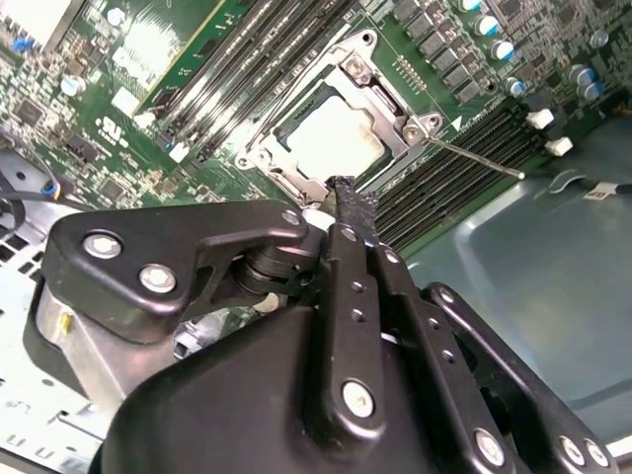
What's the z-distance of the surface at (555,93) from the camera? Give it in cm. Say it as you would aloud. twenty centimetres
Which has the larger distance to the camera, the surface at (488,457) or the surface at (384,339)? the surface at (384,339)
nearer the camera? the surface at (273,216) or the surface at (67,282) the surface at (67,282)
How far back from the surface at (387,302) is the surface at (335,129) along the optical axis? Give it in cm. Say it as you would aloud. ten centimetres
